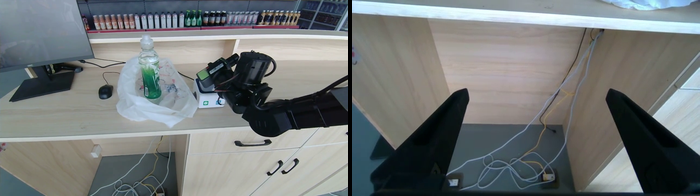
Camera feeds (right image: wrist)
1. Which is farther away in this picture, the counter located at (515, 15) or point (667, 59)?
Point (667, 59)
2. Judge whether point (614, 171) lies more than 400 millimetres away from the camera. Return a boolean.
True
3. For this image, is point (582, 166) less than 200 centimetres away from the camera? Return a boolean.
True
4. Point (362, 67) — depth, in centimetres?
About 38.8 centimetres
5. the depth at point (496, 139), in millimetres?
About 1256 millimetres
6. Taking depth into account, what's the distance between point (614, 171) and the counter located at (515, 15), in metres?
About 0.802 metres
